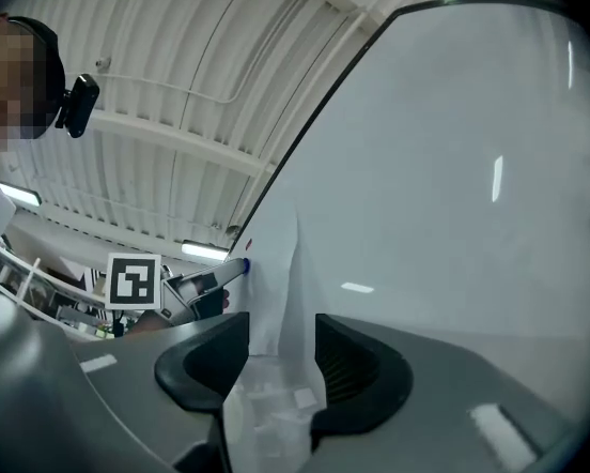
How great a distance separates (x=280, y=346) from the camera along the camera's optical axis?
140 millimetres

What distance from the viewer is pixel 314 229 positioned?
14.6cm

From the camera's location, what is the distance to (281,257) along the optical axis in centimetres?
17.8

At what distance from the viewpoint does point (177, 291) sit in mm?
172

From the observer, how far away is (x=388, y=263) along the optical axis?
84 mm

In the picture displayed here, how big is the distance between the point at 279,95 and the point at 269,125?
0.836 feet

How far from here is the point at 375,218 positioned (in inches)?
3.86

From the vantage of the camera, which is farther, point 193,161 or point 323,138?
point 193,161

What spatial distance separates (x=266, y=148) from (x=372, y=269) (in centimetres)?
150.4

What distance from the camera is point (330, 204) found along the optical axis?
13.7 centimetres

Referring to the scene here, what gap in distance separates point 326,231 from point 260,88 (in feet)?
4.58

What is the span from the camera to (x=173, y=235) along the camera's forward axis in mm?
1901

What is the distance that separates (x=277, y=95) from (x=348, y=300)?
4.762 feet

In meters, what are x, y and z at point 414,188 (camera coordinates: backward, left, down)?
(-0.079, -0.068, -0.026)

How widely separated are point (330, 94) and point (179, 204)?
1.96 meters

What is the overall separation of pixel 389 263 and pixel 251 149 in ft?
4.99

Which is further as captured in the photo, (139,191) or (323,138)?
(139,191)

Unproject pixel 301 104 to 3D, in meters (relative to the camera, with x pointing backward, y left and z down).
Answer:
(-0.907, -0.064, -0.886)

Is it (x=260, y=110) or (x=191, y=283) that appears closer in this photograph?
(x=191, y=283)

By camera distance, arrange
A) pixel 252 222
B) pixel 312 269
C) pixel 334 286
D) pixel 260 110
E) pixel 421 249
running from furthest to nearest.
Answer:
pixel 260 110, pixel 252 222, pixel 312 269, pixel 334 286, pixel 421 249

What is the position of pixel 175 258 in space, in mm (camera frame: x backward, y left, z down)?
(-2237, 1957, 370)

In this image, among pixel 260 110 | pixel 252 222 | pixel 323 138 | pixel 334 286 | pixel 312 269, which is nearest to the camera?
pixel 334 286

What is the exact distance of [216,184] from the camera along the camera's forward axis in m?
1.49
